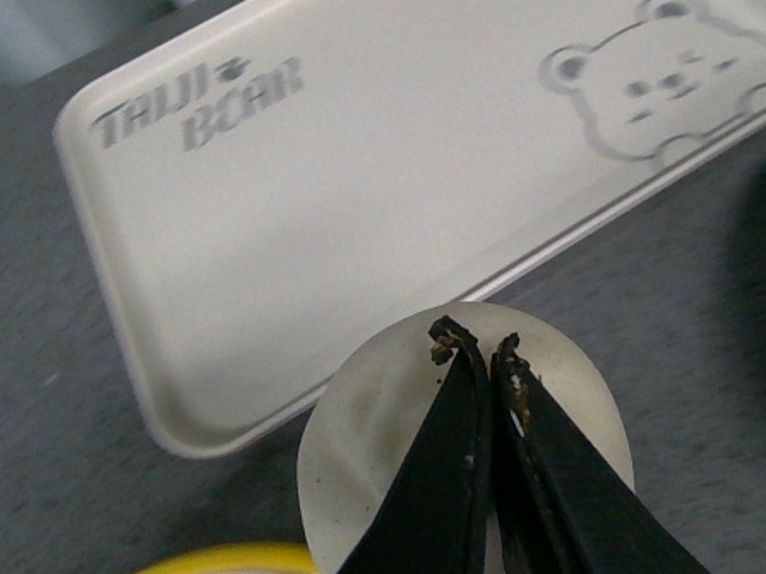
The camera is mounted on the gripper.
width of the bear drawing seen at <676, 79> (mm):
106
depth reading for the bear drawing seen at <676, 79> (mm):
362
